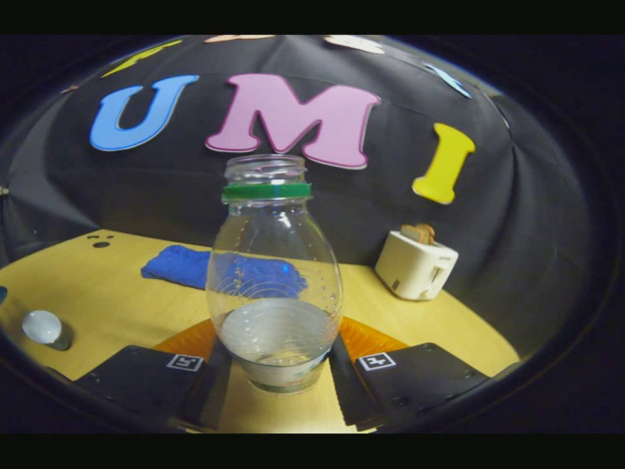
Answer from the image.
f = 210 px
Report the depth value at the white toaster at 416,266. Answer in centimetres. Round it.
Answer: 48
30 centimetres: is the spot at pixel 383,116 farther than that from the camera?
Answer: Yes
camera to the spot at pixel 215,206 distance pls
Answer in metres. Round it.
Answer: 0.54
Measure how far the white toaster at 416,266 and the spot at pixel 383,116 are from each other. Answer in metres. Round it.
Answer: 0.45
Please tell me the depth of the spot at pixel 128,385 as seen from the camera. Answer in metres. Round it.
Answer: 0.03
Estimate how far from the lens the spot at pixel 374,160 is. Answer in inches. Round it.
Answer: 21
